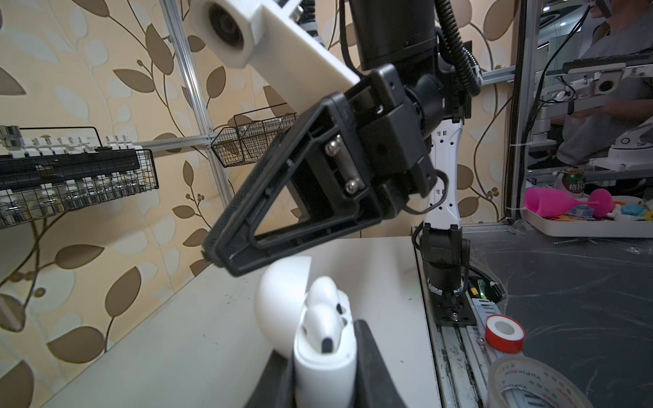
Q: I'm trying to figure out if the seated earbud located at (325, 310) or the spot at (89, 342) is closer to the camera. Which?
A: the seated earbud located at (325, 310)
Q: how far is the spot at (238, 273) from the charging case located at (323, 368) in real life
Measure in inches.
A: 2.0 inches
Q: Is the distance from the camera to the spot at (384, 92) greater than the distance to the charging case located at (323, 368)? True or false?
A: true
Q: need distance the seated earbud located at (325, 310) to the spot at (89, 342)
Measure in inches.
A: 29.9 inches
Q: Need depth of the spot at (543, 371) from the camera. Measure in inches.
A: 11.3 inches
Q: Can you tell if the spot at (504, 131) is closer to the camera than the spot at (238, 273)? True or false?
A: false
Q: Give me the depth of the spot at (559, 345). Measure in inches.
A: 13.9 inches
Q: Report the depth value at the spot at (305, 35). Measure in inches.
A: 4.9 inches
